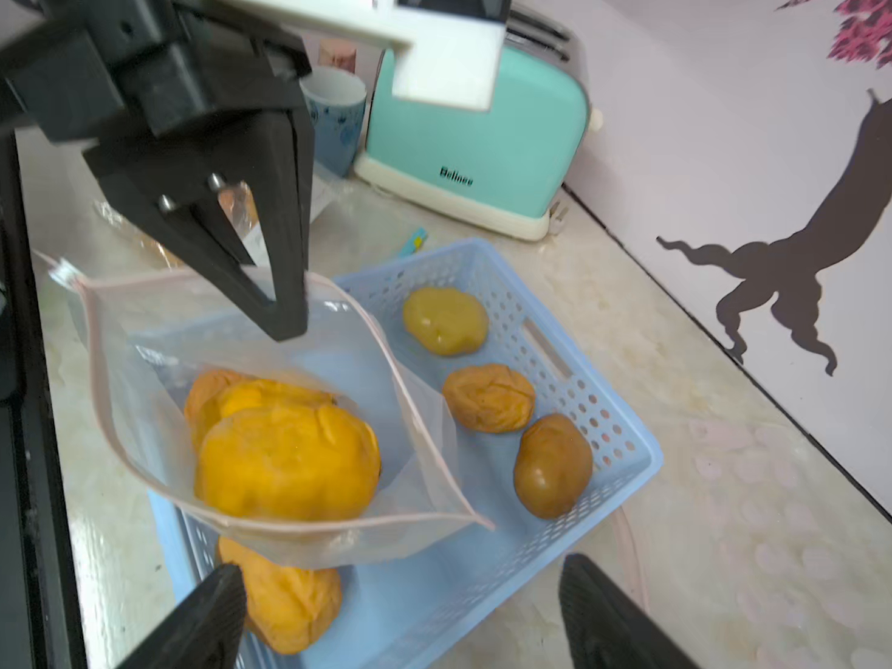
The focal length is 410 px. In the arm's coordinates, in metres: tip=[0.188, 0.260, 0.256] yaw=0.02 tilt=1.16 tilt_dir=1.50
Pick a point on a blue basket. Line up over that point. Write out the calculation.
Blue basket: pixel (415, 603)
Going straight down, the gripper lands at: (331, 665)
Offset right in the image: about 0.058 m
Offset up in the image: about 0.036 m
Image right, in the arm's axes = (cos(yaw), sin(yaw)) = (cos(0.02), sin(0.02)) = (1.000, 0.020)
Image up, in the arm's axes = (-sin(yaw), cos(yaw)) = (-0.020, 1.000)
Move = offset right * image right + offset up * image up = 0.058 * (1.000, 0.020) + 0.036 * (-0.020, 1.000) = (0.057, 0.037) m
Target = tip + move = (0.188, 0.260) + (0.057, 0.037) = (0.245, 0.297) m
Length of the move = sqrt(0.057^2 + 0.037^2) = 0.068 m
Lined up already (within 0.02 m)? 0.068 >= 0.02, so no
